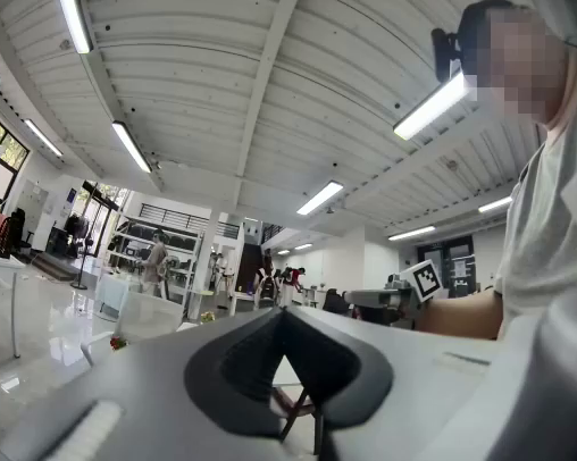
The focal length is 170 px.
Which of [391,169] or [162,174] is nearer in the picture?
[391,169]

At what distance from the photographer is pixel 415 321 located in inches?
10.32

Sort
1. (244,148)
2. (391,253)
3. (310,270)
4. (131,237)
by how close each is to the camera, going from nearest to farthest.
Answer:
1. (244,148)
2. (131,237)
3. (391,253)
4. (310,270)

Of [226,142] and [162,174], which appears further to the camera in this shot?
[162,174]

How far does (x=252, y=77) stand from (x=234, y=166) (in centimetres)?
160.3

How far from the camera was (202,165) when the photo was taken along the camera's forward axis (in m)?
2.733

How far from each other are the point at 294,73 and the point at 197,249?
336.0 centimetres

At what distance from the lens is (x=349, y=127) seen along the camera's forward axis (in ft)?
5.691

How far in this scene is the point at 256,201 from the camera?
155.42 inches

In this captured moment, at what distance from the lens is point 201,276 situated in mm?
3507

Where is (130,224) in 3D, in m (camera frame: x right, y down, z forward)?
(-3.665, -0.117, 3.039)

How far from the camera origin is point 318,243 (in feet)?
19.573

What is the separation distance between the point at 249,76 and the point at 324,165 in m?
1.574

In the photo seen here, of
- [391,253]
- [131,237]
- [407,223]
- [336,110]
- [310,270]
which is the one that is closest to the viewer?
[336,110]

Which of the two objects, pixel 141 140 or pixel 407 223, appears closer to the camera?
pixel 141 140

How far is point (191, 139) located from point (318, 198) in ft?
7.015

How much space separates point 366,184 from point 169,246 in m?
3.897

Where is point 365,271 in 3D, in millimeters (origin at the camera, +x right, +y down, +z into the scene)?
(1920, 1042, 4049)

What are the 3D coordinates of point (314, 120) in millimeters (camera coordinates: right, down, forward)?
(303, -1240, 1719)

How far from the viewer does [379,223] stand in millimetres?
4211

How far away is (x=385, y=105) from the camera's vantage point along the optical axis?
1.358 m

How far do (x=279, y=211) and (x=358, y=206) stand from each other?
1.935 metres

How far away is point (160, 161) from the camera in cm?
262.0
